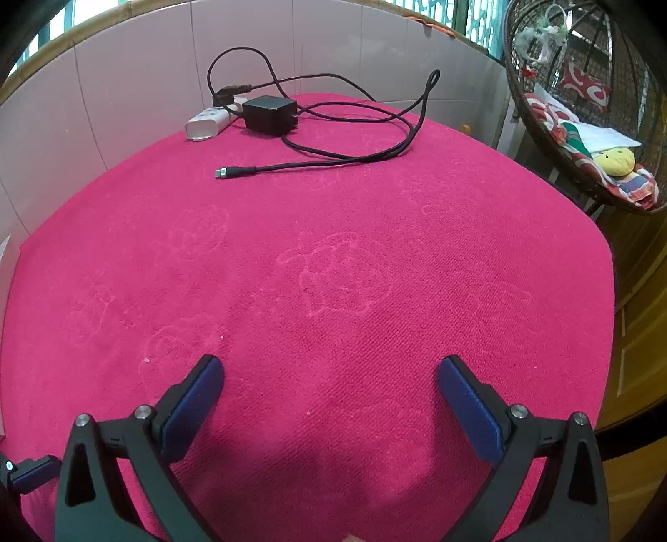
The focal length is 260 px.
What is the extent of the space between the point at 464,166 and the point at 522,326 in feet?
0.622

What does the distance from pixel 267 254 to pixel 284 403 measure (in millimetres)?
88

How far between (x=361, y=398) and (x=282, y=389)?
0.115ft

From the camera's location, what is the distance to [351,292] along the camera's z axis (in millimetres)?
137

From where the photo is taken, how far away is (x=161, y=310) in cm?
12.8

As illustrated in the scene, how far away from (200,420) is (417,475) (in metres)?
0.092

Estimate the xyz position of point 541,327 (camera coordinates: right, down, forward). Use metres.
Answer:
(0.132, 0.028, 0.120)

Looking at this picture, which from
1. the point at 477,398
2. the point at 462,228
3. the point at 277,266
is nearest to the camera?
the point at 477,398

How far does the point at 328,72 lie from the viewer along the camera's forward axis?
0.428 meters

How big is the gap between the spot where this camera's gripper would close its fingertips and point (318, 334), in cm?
1.5

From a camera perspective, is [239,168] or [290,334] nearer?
[290,334]

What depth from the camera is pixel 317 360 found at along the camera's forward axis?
114mm

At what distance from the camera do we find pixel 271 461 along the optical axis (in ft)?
0.282

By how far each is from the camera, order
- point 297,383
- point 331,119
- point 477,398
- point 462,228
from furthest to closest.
point 331,119, point 462,228, point 297,383, point 477,398

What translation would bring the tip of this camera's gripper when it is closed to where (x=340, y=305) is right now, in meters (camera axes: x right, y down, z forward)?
(0.004, -0.024, 0.003)

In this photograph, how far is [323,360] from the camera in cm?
11.4

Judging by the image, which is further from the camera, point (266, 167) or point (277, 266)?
point (266, 167)

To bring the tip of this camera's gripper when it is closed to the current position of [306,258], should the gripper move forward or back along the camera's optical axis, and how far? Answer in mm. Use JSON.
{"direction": "forward", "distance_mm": 22}

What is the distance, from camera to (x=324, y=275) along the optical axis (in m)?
0.144

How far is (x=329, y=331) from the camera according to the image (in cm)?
12.4

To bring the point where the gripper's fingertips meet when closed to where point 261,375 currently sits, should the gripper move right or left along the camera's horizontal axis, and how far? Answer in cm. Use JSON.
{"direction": "left", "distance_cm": 3.3}

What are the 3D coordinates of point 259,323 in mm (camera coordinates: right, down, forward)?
(-36, 21, 126)

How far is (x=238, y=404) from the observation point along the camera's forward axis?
0.101 metres

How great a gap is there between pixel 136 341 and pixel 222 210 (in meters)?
0.115

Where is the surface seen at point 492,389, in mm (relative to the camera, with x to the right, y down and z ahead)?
(60, 40, 76)

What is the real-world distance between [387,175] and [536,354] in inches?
7.20
